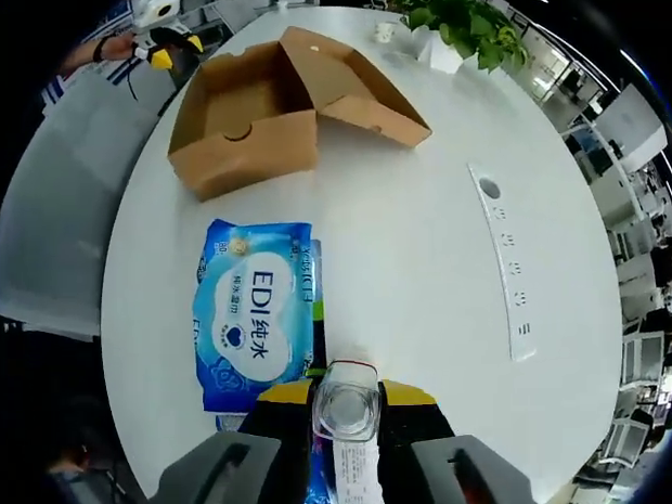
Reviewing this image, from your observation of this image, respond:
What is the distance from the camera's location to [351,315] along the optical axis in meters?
0.215

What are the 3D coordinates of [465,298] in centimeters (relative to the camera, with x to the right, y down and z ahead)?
(14.7, 5.1, 22.7)

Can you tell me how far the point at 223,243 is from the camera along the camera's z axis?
190mm

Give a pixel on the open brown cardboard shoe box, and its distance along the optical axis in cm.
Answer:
(241, 136), 18.8 cm

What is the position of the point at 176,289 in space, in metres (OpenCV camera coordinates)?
(-0.181, 0.038, 0.211)

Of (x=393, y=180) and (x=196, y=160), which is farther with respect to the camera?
(x=393, y=180)

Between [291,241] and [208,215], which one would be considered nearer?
[291,241]

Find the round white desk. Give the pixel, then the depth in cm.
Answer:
[424, 266], 23.7 cm

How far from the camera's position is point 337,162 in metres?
0.278

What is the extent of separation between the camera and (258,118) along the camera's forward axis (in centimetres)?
30.1

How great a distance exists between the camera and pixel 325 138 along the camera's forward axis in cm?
29.3

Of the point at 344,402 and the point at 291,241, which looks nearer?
the point at 344,402

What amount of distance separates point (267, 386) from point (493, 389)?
0.837 ft

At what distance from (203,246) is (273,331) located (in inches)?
5.34

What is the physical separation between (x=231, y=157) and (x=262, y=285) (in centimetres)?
13.7

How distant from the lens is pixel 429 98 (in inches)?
14.27

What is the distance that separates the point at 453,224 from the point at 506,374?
20.6 cm

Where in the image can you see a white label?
[359,478]

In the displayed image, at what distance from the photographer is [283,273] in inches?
7.51

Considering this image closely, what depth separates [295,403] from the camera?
0.245 feet
